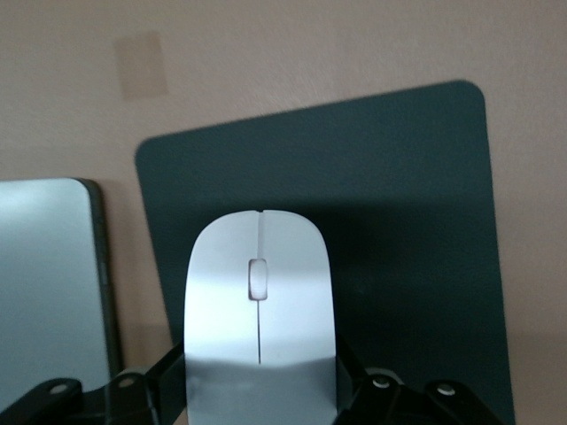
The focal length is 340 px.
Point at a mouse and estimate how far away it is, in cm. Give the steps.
Position in the image: (259, 327)
Edges: (184, 319), (333, 316)
Apparent size = √((333 − 184)² + (319 − 316)²) = 149 px
True size ≈ 5.8 cm
Depth = focal length × true size ÷ apparent size = 340 × 5.8 ÷ 149 = 13.2 cm
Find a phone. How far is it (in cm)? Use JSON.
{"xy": [58, 318], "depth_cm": 16.9}
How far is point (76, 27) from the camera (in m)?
0.162
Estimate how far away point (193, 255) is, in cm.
13.9
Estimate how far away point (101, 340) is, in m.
0.168
